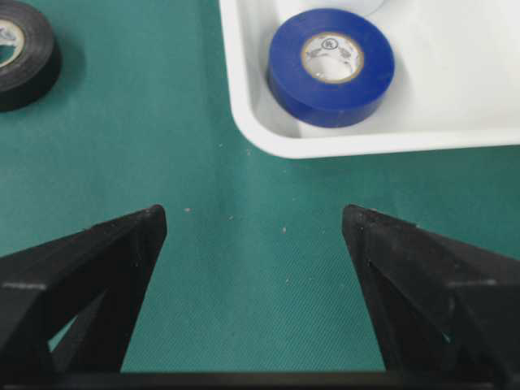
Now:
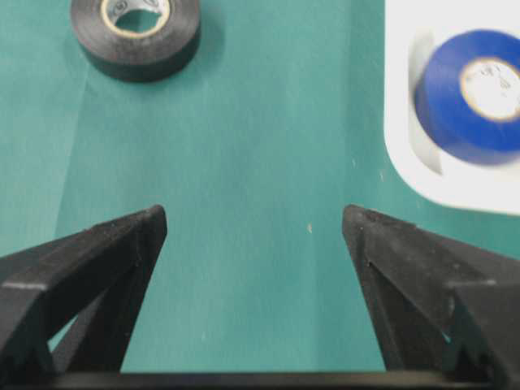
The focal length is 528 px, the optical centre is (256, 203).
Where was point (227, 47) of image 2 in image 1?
[88, 65]
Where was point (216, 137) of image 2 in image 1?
[88, 147]
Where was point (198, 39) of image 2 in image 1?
[60, 63]
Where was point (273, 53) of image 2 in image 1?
[133, 63]
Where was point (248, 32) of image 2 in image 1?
[106, 49]
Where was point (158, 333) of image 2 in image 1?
hidden
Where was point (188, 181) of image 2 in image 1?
[67, 191]
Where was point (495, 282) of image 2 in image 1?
on the gripper
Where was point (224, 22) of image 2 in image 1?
[83, 43]
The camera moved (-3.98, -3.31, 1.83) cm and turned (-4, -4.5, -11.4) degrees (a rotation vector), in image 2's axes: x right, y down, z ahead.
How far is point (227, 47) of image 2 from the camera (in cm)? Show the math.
In image 1: (88, 65)
Lens distortion: small
With the camera's turn undone = (88, 65) rotated by (4, 4.5, 11.4) degrees = (163, 1)
Shift in x = 163 − 227 = -64 px
Pixels from centre = 163 − 256 = -93 px
Depth = (focal length × move right − pixels from centre × move ahead) / shift = (528 × (-3.98) − (-93) × 1.83) / (-64) = (-2101.44 − (-170.19)) / (-64) = -1931.25 / (-64) = 30.2 cm
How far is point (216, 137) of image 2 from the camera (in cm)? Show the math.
In image 1: (88, 147)
Lens distortion: small
With the camera's turn undone = (88, 147) rotated by (4, 4.5, 11.4) degrees = (148, 83)
Shift in x = 148 − 216 = -68 px
Pixels from centre = 148 − 256 = -108 px
Depth = (focal length × move right − pixels from centre × move ahead) / shift = (528 × (-3.98) − (-108) × 1.83) / (-68) = (-2101.44 − (-197.64)) / (-68) = -1903.8 / (-68) = 28.0 cm
